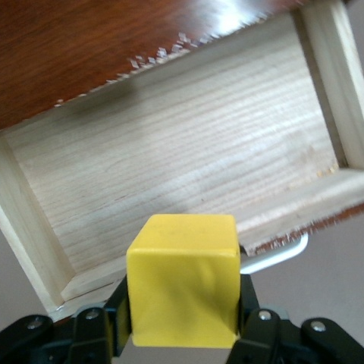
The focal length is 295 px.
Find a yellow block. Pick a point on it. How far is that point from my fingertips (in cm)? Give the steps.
Where the fingertips would meet: pixel (189, 290), depth ≈ 16.4 cm
Yellow block: pixel (183, 278), depth ≈ 12.3 cm
Forward = object depth - fingertip depth = 12.3 - 16.4 = -4.1 cm
Right of the fingertips ≈ 0.0 cm
Down from the fingertips ≈ -2.0 cm
Distance = √(forward² + right² + down²) = √((-4.1)² + 0.0² + (-2.0)²) = 4.6 cm
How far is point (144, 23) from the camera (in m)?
0.188
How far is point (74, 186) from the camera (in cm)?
28.8
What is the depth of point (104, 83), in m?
0.192
